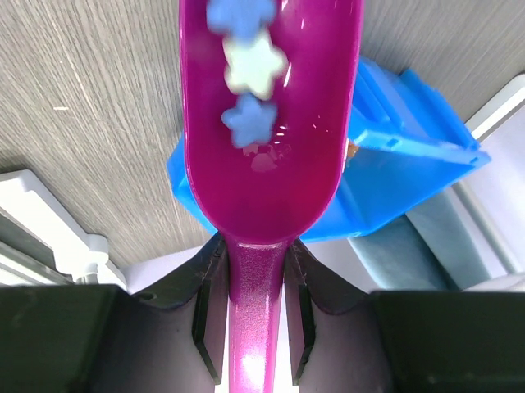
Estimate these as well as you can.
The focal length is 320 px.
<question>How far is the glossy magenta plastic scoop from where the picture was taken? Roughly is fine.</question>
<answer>122 mm</answer>
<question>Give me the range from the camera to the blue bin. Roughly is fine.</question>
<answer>204 mm</answer>
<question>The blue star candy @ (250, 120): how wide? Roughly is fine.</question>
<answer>18 mm</answer>
